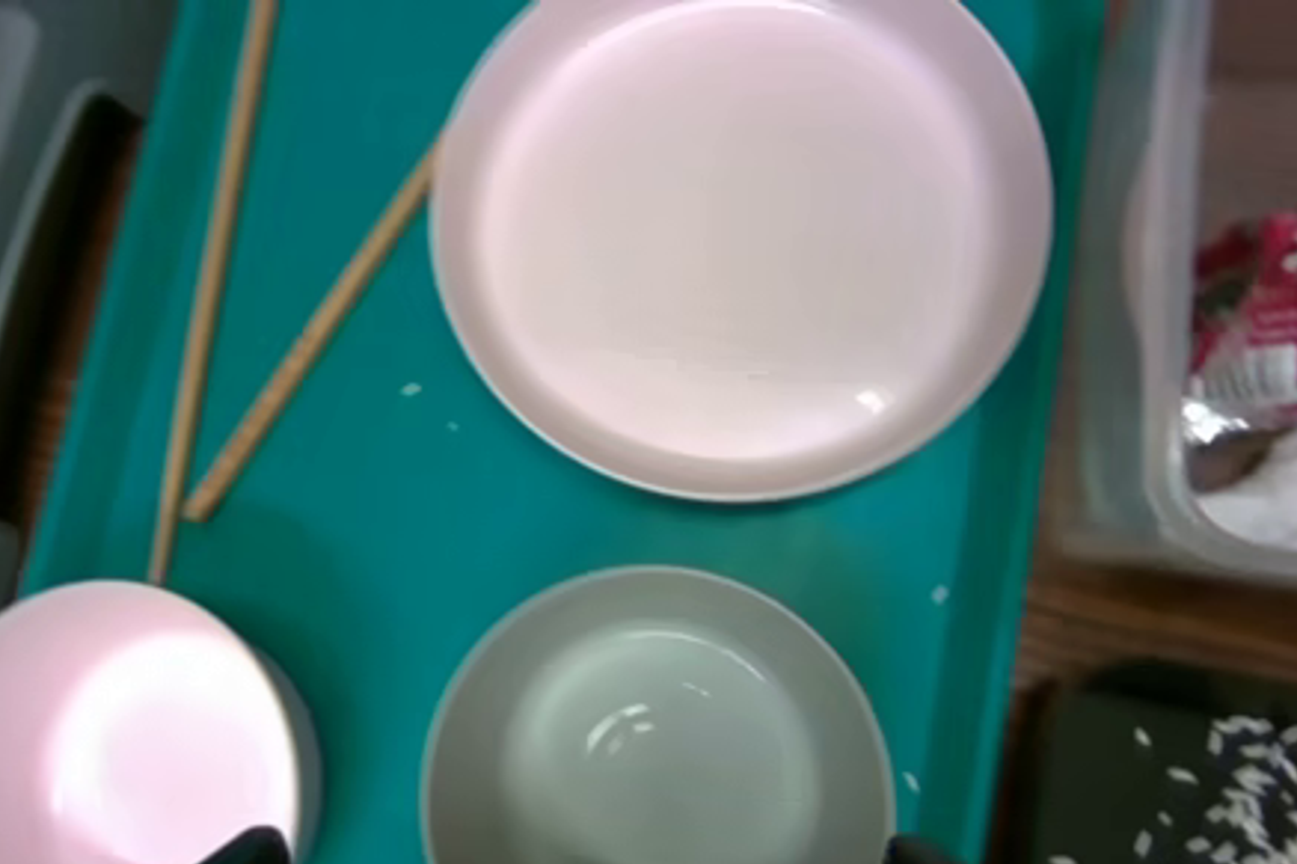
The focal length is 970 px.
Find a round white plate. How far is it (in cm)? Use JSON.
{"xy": [743, 206], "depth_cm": 30.6}
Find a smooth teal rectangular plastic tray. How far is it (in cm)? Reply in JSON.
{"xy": [405, 515], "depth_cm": 31.2}
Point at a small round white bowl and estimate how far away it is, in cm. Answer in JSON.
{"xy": [108, 746], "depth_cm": 30.2}
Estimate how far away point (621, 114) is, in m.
0.312
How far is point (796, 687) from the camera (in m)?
0.279
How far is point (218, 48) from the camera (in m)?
0.342
